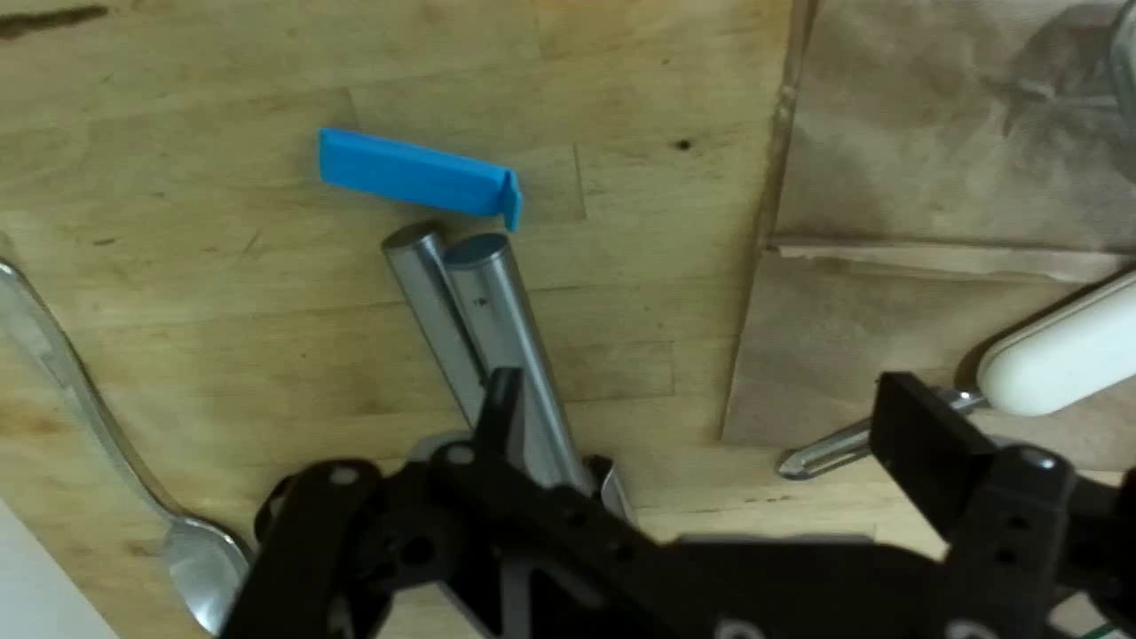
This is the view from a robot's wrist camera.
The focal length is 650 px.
Q1. Scanning the photo from the right edge inward, does the white-handled peeler show up earlier than the blue clip?
[A] yes [B] no
A1. A

Q2. From the camera's viewpoint, should the white-handled peeler be moved right or left to close the sideways gap to the blue clip?
[A] left [B] right
A2. A

